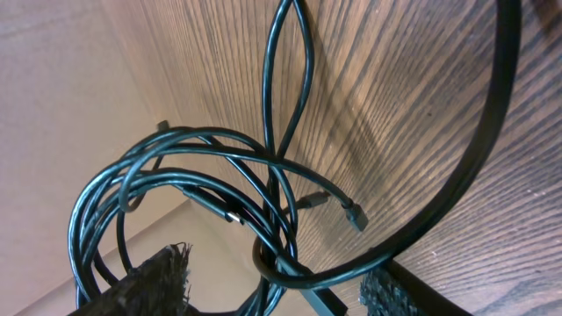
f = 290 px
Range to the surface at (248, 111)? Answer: around 25cm
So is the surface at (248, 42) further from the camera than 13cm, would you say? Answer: yes
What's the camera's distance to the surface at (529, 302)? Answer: around 14cm
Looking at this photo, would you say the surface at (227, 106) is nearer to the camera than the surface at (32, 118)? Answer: yes
